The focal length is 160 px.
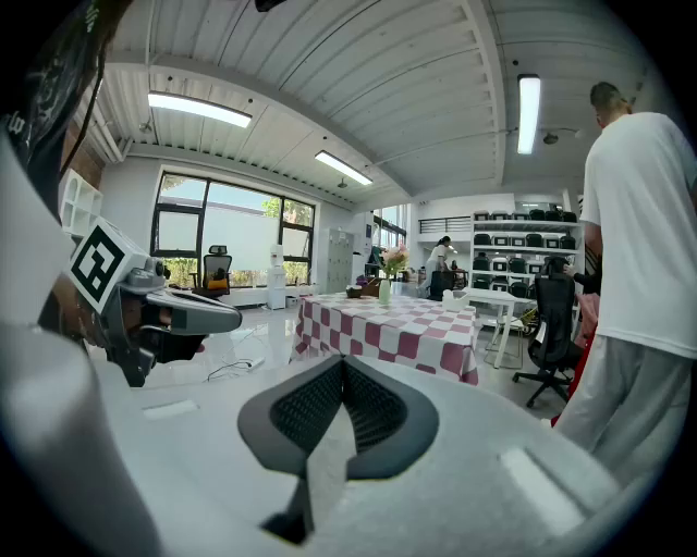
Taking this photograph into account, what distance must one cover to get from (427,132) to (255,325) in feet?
12.379

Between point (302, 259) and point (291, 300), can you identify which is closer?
point (291, 300)

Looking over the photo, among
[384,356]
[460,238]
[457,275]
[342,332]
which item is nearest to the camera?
[384,356]

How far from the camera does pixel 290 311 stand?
124.69 inches

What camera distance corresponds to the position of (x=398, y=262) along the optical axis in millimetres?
797

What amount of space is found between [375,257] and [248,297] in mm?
3983

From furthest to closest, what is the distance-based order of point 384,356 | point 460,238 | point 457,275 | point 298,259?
point 460,238 > point 298,259 > point 457,275 > point 384,356

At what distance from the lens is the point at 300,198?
3.860 m

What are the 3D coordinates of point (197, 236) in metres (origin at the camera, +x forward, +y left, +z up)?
(2.447, 2.766, 0.715)

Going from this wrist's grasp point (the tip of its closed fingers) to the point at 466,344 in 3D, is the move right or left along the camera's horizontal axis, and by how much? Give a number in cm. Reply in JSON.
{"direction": "right", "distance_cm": 34.1}

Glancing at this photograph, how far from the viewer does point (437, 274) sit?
3.123m

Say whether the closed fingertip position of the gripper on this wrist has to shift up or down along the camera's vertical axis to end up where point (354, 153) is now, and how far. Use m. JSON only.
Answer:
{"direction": "up", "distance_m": 1.909}

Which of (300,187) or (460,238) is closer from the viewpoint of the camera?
(300,187)

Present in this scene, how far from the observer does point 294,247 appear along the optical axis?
13.256 ft

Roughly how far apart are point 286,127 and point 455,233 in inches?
233.80

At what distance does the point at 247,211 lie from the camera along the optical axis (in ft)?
10.343

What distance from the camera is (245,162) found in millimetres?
2566

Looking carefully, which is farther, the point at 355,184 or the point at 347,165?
the point at 355,184

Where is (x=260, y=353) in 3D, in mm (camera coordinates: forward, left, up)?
(1565, 903, -849)

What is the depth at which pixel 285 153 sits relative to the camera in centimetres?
243.8

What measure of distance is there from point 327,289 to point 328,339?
10.217 feet

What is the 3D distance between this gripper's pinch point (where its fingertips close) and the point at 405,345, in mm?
464

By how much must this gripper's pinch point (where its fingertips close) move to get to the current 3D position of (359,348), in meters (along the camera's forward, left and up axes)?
(0.506, -0.067, -0.240)

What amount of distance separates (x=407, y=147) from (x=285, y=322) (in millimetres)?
3454

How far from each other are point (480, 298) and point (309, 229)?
156.07 inches

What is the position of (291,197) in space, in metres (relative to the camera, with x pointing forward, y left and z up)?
(3.785, 1.329, 1.929)

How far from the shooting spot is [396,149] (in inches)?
87.22
